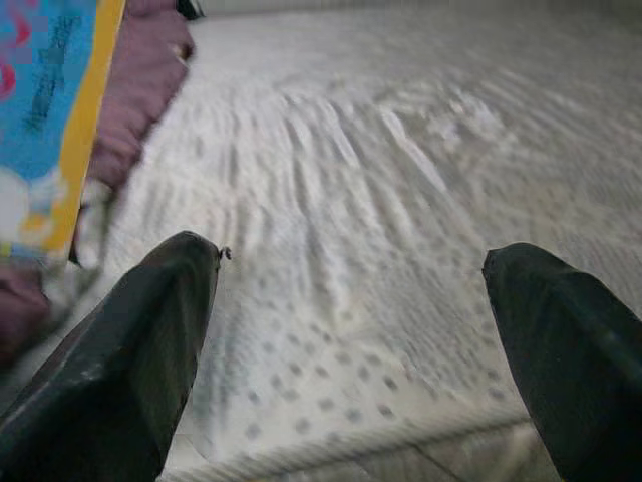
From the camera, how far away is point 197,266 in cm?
8.3

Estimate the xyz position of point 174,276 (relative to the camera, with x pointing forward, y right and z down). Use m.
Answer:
(0.072, -0.026, 0.007)

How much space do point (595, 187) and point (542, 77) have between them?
1.180ft

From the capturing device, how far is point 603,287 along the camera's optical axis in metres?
0.073

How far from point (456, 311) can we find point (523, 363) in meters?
0.205

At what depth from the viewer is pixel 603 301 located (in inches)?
2.70

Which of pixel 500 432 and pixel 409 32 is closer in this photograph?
pixel 500 432

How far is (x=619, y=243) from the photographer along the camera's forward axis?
0.332 m

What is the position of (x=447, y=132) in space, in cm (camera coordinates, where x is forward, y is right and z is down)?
(51.7, 16.1, -13.5)

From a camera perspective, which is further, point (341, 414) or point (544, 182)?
point (544, 182)

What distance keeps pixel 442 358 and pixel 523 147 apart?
32.8 centimetres

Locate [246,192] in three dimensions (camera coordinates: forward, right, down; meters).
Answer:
(0.424, -0.078, -0.048)

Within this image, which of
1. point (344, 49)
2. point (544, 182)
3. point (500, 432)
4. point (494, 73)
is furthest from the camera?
point (344, 49)

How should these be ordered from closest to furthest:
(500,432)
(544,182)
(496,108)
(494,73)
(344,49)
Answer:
(500,432) → (544,182) → (496,108) → (494,73) → (344,49)

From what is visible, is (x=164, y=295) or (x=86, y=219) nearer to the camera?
(x=164, y=295)

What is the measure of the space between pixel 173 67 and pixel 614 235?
0.741 m

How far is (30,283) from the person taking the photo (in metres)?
0.277

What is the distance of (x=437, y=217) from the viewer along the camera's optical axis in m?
0.372

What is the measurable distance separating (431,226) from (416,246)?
33mm

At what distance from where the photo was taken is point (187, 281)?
0.252 feet

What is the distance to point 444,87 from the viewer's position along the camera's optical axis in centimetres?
65.0

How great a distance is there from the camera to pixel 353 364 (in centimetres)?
25.3
